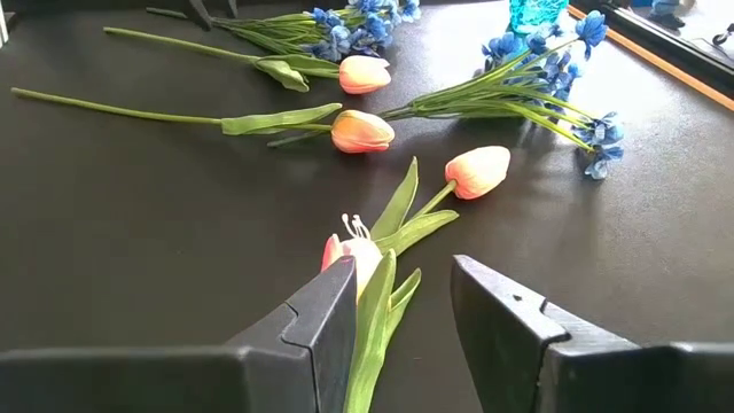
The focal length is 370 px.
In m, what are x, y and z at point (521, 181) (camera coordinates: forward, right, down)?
(0.293, 0.114, -0.020)

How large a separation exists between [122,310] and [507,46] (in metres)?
0.41

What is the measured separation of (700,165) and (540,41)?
17.3cm

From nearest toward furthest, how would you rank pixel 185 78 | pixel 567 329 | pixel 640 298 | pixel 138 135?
1. pixel 567 329
2. pixel 640 298
3. pixel 138 135
4. pixel 185 78

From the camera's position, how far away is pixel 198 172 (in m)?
0.28

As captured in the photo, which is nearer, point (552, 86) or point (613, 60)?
point (552, 86)

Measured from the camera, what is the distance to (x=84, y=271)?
21.9 centimetres

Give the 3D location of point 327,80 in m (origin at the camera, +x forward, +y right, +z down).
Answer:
(0.381, -0.048, -0.128)

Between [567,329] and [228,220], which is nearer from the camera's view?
[567,329]

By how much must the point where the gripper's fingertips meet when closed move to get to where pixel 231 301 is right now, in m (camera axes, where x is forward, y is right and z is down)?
(0.103, -0.092, 0.035)

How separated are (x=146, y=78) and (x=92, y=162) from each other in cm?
12.5

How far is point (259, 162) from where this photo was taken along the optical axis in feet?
0.96

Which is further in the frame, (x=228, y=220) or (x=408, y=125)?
(x=408, y=125)

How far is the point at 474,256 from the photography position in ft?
0.79

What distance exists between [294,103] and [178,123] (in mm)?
101

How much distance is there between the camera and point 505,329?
72 millimetres

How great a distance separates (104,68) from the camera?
1.229 feet

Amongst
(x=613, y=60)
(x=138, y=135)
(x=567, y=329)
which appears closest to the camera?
(x=567, y=329)

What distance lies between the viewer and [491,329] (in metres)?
0.08

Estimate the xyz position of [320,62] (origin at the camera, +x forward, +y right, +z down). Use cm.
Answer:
(38.5, -5.5, -14.8)

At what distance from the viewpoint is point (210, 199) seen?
264mm

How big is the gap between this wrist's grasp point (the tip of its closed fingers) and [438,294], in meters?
0.12

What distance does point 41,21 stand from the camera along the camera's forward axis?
1.443ft

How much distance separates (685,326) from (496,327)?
0.701 ft

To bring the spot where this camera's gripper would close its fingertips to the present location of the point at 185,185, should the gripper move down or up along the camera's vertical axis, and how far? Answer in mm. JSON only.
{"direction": "up", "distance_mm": 34}

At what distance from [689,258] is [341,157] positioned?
0.26m

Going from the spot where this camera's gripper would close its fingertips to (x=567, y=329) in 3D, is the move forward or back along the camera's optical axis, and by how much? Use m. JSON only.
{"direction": "back", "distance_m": 0.045}
